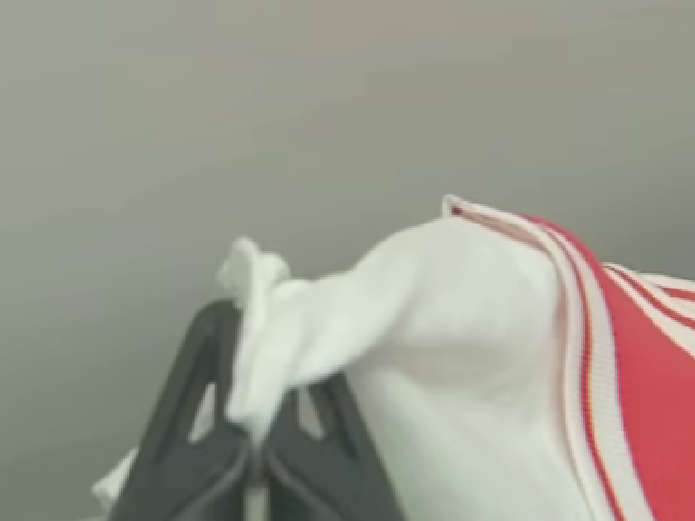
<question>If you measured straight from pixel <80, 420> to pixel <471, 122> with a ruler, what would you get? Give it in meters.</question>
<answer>0.263 meters</answer>
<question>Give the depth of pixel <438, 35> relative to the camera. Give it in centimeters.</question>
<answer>39.3 centimeters</answer>
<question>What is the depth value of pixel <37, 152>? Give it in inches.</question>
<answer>14.8 inches</answer>
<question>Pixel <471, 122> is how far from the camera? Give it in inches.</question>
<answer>16.9 inches</answer>
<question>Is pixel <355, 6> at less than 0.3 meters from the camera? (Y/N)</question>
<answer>N</answer>
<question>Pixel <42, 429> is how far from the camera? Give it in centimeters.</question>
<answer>47.7 centimeters</answer>
